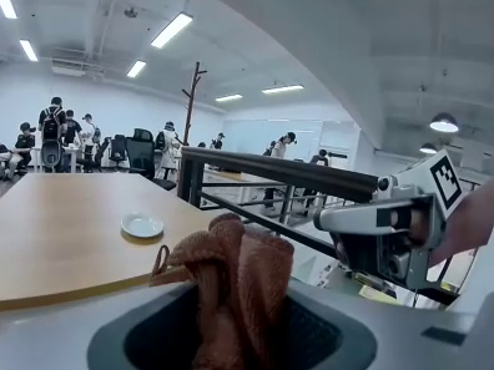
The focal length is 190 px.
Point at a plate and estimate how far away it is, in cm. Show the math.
Pixel: (144, 227)
Endpoints: (120, 226), (164, 226)
Size in pixels = 164 - 120 = 44 px
Physical size ≈ 12.5 cm
Depth = focal length * physical size / size in pixels = 190 * 12.5 / 44 = 54.0 cm
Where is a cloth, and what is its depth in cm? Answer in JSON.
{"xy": [233, 298], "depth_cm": 9.2}
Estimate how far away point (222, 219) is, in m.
0.111
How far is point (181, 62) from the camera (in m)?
4.016
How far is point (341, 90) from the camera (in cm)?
215.3
